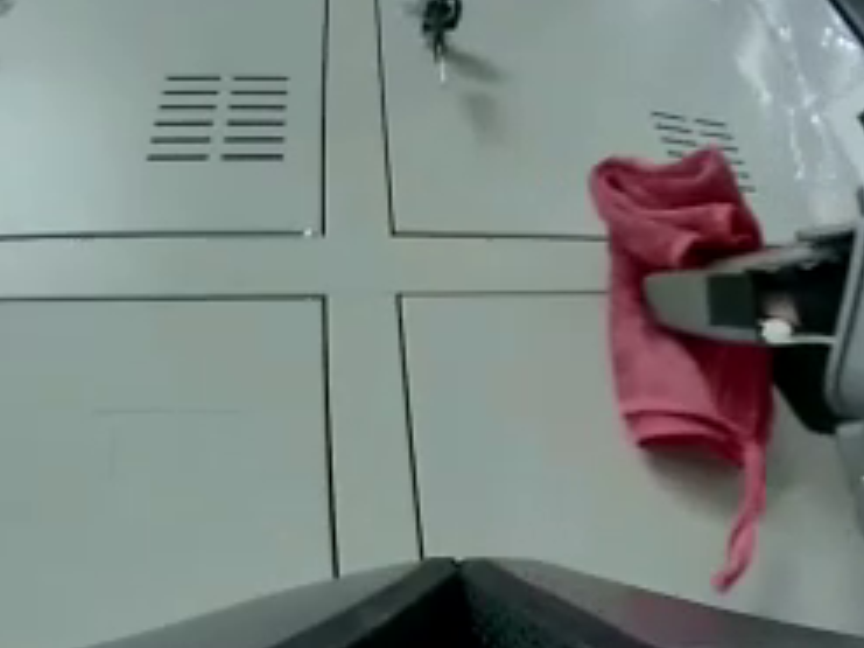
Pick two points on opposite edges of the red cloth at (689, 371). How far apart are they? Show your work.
True span ≈ 6.5 cm
Opposite edges: (617, 380), (767, 362)
Span in the image = √((767 − 617)² + (380 − 362)²) = 151 px
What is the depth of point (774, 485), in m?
0.228
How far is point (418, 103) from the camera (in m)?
0.280
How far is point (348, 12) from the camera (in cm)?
30.2
